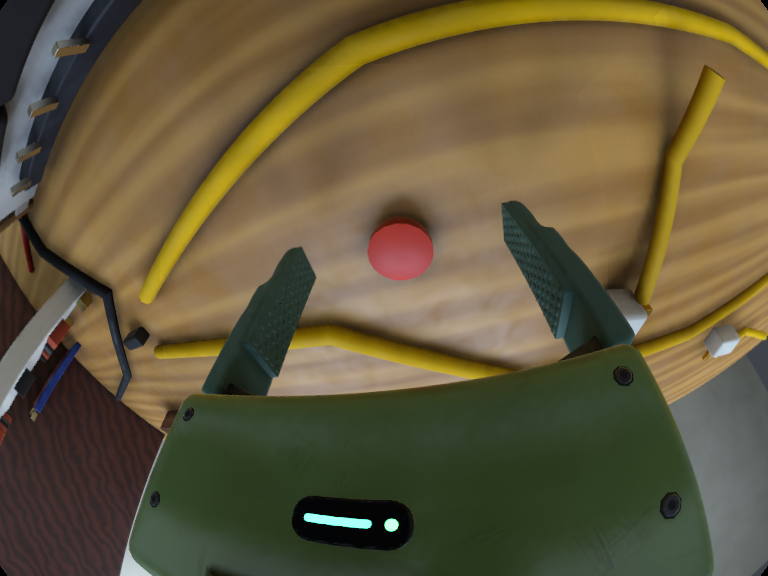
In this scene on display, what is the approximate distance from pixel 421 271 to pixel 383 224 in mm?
38

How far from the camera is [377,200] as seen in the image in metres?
0.164

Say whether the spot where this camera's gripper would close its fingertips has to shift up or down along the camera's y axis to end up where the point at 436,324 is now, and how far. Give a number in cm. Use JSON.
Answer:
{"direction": "down", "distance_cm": 5.3}

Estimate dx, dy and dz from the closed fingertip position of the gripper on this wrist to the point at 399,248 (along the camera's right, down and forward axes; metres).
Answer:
(0.000, 0.001, 0.020)

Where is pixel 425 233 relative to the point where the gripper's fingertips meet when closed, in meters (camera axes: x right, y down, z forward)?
(0.015, -0.008, 0.017)

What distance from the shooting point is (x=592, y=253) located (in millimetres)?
173

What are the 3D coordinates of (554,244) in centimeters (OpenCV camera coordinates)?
(6.1, -1.6, 8.9)

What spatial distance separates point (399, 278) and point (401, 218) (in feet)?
0.126

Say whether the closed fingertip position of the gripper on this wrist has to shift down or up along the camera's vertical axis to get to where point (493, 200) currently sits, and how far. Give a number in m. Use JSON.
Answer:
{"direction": "up", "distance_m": 0.029}

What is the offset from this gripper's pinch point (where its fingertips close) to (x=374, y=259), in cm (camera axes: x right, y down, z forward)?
(-1.5, 0.6, 2.8)

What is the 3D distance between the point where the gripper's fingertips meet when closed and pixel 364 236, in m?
0.043

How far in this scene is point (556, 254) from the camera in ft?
0.275

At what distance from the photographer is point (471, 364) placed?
241mm

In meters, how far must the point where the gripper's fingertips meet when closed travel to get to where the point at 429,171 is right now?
0.046

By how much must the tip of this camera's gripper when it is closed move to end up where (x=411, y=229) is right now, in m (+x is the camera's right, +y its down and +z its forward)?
(0.006, -0.009, 0.015)

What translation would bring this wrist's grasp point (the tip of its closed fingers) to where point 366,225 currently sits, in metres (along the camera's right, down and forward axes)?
(-0.020, -0.015, 0.031)

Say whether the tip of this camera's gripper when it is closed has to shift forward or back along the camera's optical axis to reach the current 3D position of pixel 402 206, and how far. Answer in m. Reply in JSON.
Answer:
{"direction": "forward", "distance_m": 0.022}

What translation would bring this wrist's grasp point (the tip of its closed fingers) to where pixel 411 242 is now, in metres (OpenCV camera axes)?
(0.007, -0.003, 0.018)

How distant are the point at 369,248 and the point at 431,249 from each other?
0.037 m

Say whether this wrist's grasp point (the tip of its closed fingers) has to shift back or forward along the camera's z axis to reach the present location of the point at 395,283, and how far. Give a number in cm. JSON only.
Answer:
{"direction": "forward", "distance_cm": 5.7}
